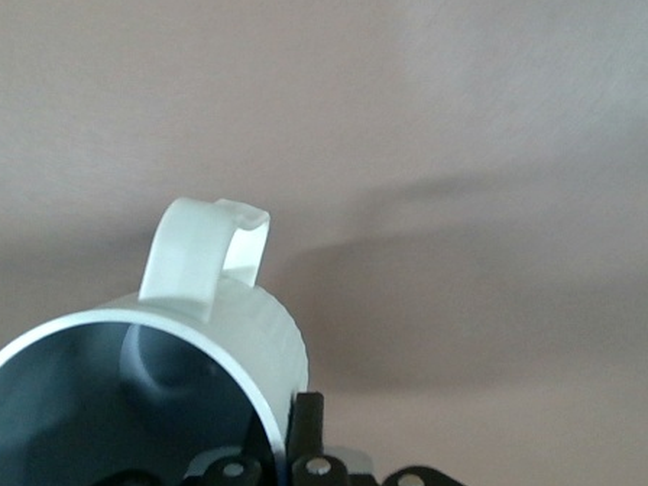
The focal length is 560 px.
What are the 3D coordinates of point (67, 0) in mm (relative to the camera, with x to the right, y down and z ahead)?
(-128, -121, 273)

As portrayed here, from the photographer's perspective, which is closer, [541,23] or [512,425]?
[541,23]

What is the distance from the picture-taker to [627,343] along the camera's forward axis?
10.61 inches

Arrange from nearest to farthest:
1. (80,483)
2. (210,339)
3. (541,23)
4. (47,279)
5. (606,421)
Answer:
1. (210,339)
2. (80,483)
3. (541,23)
4. (606,421)
5. (47,279)

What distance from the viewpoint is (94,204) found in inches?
11.32

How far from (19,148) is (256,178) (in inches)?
4.97

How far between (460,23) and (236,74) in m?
0.110

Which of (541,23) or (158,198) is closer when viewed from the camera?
(541,23)

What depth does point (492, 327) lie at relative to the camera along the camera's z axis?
0.276 m

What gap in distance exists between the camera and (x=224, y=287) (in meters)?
0.183

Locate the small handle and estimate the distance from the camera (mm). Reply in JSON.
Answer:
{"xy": [201, 248], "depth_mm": 147}

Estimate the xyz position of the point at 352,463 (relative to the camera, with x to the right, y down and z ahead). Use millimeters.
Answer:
(15, 113, 292)

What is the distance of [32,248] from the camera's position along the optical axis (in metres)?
0.295

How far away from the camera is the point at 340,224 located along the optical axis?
277mm

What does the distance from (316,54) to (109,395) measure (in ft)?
0.573

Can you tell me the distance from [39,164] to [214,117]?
0.317ft

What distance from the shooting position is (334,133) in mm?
270

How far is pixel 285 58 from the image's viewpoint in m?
0.267
